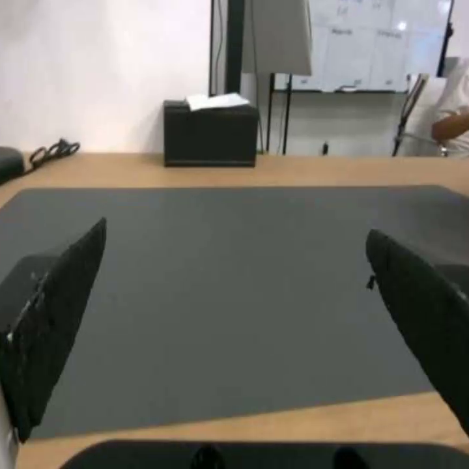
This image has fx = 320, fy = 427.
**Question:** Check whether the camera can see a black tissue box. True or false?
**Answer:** true

